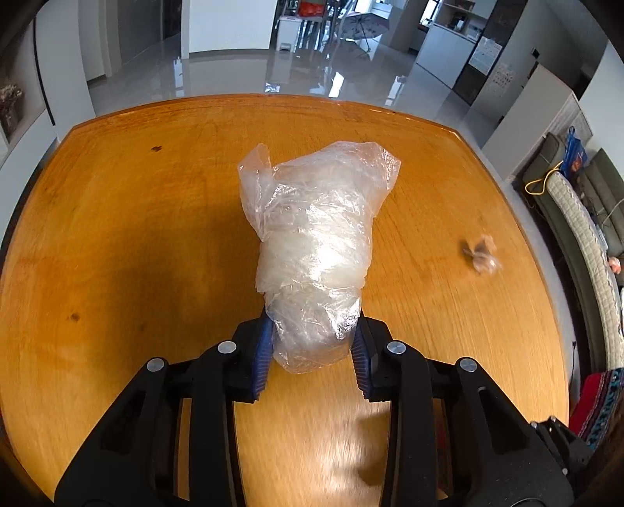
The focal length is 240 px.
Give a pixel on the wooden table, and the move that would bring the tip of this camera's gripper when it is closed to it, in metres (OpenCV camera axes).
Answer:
(117, 234), offset (-0.162, -0.048, 0.021)

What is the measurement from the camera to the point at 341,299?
9.7cm

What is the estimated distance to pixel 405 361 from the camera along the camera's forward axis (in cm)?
6.9

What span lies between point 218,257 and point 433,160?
0.977 feet

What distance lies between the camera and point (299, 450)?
4.24 inches

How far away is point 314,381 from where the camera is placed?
0.13 metres

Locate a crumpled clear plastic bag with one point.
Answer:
[316,242]

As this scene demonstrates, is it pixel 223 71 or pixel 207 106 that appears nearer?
pixel 207 106

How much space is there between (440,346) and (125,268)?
251mm

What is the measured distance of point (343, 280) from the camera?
99 millimetres

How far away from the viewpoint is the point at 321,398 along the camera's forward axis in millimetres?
128

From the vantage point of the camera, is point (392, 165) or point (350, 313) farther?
point (392, 165)

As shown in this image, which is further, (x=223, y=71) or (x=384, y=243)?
(x=223, y=71)

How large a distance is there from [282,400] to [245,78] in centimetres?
172.9

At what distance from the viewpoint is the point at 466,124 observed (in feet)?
5.75

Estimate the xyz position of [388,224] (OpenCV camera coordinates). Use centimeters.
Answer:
(6.8, -2.4, 21.2)

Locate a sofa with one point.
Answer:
(585, 242)

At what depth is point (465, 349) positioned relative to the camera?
0.16 metres

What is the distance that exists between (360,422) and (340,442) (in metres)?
0.02

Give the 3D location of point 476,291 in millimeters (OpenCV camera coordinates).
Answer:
(161, 40, 196)
